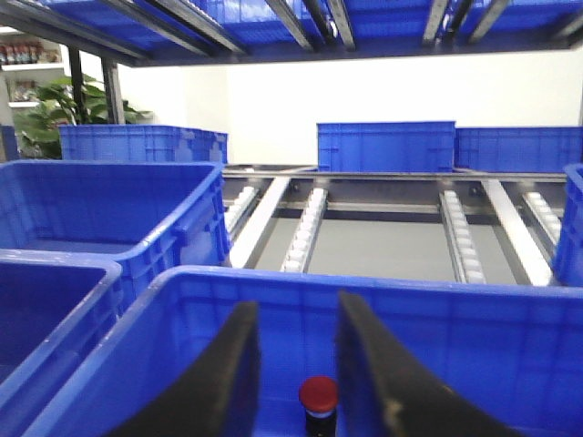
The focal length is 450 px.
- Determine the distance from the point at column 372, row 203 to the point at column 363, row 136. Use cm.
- 41.3 cm
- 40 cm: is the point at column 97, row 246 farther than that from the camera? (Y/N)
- Y
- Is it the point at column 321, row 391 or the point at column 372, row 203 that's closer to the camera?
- The point at column 321, row 391
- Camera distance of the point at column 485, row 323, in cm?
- 41.3 cm
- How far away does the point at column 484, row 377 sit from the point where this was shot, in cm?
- 43.8 cm
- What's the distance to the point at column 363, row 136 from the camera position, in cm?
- 145.6 cm
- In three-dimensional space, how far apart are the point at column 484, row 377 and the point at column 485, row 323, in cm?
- 6.4 cm
